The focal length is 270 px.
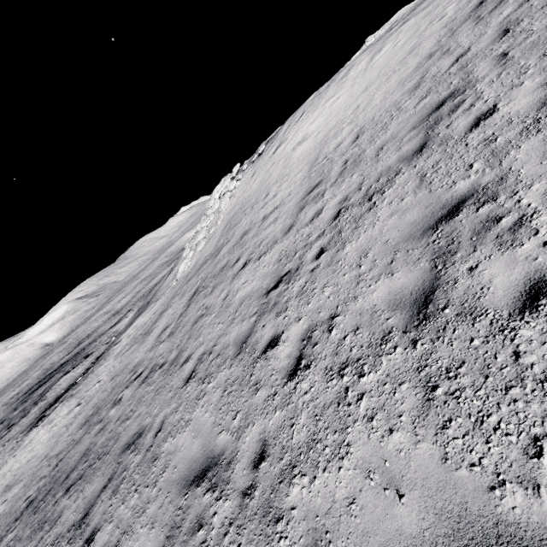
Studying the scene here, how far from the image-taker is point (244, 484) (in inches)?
151

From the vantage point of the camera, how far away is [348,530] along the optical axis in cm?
260

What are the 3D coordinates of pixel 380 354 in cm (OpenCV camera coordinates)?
(139, 105, 354)

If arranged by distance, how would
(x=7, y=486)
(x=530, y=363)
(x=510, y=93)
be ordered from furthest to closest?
(x=7, y=486), (x=510, y=93), (x=530, y=363)

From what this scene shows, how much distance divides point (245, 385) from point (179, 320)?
7406 mm

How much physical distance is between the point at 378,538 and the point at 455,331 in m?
2.10

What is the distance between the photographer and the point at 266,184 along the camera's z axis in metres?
14.4

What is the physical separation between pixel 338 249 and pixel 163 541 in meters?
5.92

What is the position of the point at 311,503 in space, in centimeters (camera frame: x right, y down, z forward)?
(42, 253, 300)

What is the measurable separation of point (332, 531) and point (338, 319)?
263cm

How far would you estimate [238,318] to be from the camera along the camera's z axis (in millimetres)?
7527

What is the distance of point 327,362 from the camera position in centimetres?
412

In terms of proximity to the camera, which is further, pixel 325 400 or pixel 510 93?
pixel 510 93

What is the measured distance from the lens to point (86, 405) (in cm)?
1522

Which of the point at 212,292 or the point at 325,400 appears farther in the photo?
the point at 212,292

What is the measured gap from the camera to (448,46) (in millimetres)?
8680

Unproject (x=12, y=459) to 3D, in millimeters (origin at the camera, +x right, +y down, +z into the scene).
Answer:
(-17885, 12734, 18734)

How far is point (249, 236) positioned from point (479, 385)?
32.8 ft

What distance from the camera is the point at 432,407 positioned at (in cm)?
272

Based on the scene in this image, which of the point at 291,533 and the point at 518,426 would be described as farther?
the point at 291,533

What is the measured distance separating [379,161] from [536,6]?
15.7 ft

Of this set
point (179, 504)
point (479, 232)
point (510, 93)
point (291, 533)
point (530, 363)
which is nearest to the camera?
point (530, 363)

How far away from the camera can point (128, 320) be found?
37.7 metres
